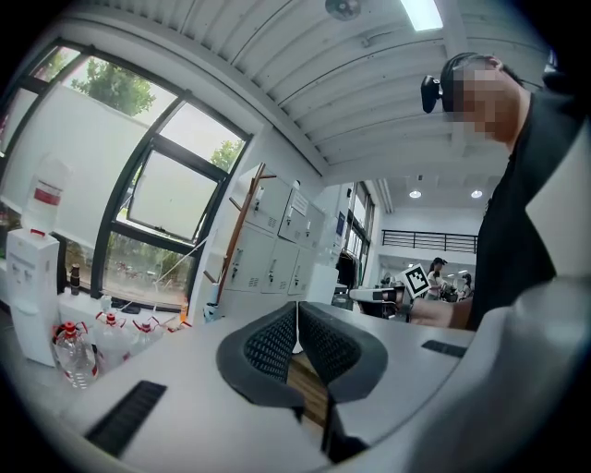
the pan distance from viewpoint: can't see any pan
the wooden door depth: no wooden door visible
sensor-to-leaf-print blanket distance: leaf-print blanket not found
coat stand pixel: (238, 227)
